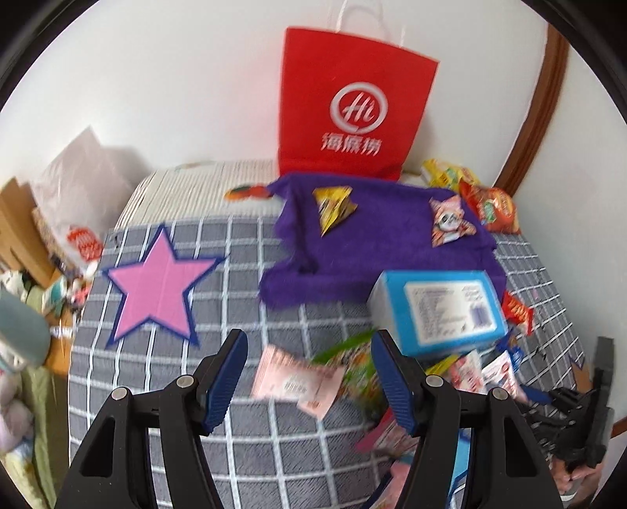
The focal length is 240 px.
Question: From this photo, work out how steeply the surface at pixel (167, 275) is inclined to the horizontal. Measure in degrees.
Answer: 2

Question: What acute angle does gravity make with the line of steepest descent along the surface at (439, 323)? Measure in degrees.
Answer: 85

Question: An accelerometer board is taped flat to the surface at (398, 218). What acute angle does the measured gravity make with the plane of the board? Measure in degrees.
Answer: 87

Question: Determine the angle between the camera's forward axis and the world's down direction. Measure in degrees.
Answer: 41

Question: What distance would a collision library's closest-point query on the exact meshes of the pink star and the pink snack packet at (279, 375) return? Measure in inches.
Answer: 2.9

